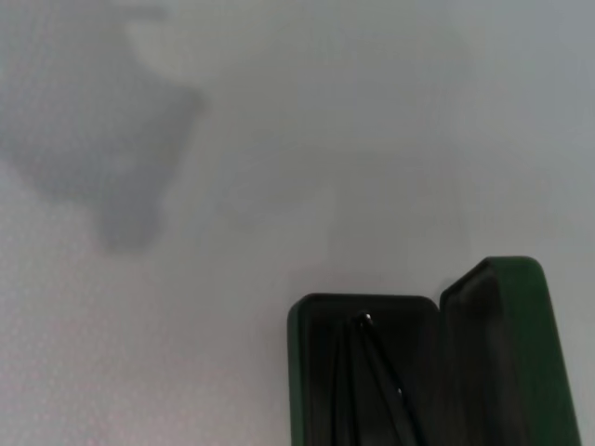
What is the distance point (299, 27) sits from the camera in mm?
261

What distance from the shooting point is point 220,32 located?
248 millimetres

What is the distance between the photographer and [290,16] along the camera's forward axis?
0.261 m

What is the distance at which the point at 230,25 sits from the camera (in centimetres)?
25.0

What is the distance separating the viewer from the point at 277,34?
0.841 ft
